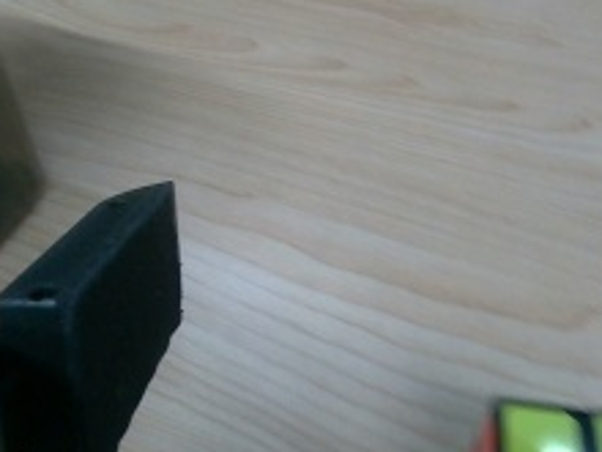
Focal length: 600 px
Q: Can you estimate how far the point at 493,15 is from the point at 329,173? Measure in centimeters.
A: 14.9
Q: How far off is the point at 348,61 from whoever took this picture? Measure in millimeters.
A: 292
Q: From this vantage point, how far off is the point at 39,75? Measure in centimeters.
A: 29.8
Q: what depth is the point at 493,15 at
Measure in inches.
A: 12.3
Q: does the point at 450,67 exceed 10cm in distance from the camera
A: yes
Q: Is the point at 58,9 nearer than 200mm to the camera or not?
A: no
